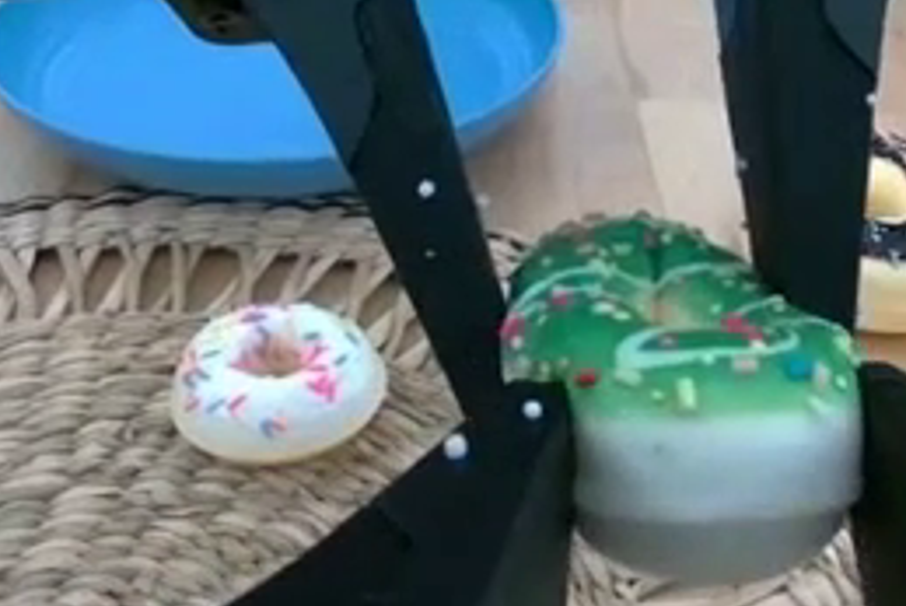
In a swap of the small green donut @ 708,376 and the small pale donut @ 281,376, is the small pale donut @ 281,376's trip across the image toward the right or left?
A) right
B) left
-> A
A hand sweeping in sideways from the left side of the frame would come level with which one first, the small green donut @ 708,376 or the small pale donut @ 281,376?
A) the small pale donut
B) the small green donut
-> A
